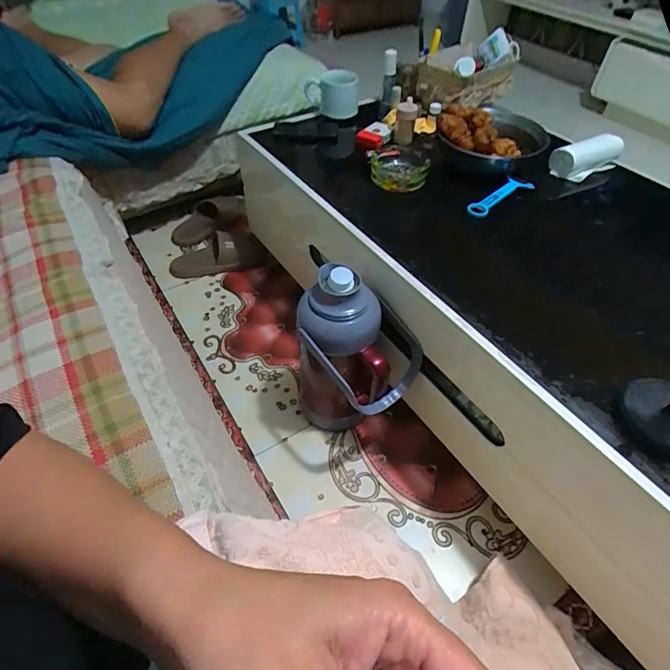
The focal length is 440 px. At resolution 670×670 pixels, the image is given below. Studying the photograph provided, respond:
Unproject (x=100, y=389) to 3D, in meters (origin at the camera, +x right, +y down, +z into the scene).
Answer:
(-0.300, 0.070, 0.558)

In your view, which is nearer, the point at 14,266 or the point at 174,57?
the point at 14,266

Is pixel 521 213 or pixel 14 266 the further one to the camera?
pixel 521 213

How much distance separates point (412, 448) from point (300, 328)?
373mm

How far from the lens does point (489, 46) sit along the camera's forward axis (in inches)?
45.51

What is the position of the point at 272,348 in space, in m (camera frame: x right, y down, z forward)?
(-0.158, 0.033, 1.099)

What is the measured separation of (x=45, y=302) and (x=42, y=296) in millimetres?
12

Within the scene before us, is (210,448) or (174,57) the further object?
(174,57)

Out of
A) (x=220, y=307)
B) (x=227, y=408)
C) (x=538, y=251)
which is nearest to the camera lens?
(x=538, y=251)

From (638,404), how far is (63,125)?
3.992ft

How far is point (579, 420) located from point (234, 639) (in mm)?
559

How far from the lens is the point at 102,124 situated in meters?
1.018

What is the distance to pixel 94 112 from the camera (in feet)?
3.240

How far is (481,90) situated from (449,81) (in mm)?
96

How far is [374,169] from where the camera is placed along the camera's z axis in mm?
965

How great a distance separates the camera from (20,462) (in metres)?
0.253

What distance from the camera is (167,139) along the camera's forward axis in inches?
46.64

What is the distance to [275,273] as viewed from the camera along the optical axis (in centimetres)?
132.1

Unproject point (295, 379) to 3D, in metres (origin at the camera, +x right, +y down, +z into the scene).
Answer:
(-0.095, 0.107, 1.052)

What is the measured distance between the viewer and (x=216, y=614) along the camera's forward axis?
0.505 feet

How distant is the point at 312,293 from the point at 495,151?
0.549 metres

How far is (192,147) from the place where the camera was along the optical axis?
122.0cm

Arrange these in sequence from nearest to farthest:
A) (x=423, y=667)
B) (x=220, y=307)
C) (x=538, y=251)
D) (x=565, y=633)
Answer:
(x=423, y=667)
(x=565, y=633)
(x=538, y=251)
(x=220, y=307)
